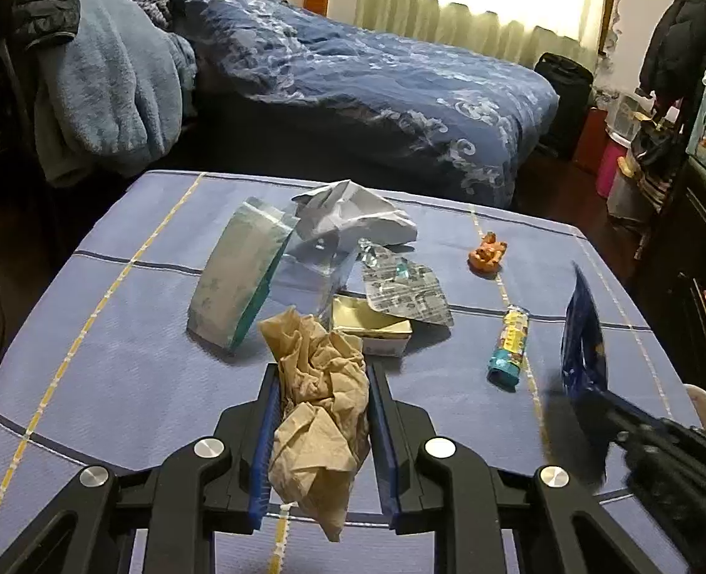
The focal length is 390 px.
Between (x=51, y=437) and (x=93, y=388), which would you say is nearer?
(x=51, y=437)

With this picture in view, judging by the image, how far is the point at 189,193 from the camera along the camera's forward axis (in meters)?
0.372

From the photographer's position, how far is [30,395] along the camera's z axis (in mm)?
171

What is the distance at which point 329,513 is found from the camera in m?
0.089

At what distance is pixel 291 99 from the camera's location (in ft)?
2.040

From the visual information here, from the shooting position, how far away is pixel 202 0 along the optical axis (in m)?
0.605

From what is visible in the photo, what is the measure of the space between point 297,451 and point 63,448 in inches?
6.77

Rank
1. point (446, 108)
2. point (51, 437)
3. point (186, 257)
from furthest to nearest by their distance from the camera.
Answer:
point (446, 108), point (186, 257), point (51, 437)

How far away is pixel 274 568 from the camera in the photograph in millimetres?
143

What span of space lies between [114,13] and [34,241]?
890mm

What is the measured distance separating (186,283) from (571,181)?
2.582 meters

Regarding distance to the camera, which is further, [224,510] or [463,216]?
[463,216]

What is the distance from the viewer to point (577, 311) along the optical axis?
0.731 ft

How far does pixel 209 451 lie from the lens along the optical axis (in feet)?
0.235

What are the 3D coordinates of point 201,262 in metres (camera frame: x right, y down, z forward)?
(-0.122, -0.019, 0.293)

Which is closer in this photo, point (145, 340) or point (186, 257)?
point (145, 340)

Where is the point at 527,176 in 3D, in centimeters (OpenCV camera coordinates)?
(104.3, -64.2, 204.6)

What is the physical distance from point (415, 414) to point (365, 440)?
0.017m

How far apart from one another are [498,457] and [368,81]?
645mm

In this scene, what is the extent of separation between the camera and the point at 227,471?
0.071m

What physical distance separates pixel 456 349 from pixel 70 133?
0.609 m

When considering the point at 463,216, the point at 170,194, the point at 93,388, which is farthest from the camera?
the point at 463,216

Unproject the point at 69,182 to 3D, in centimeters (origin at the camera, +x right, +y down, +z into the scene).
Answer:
(-49.2, -18.1, 51.7)
